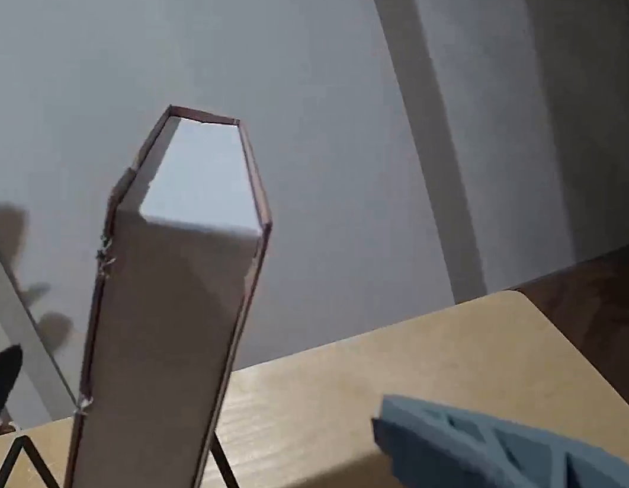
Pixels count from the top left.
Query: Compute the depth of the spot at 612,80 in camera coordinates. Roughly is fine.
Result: 1.8 meters.
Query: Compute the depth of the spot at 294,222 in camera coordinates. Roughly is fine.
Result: 1.6 meters.
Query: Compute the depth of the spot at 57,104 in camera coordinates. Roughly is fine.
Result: 1.6 meters.
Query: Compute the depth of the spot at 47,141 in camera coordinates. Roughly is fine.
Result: 1.6 meters.
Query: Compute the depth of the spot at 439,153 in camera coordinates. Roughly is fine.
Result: 1.8 meters.
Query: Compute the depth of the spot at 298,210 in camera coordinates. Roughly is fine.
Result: 1.6 meters.
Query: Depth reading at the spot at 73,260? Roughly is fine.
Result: 1.7 meters.
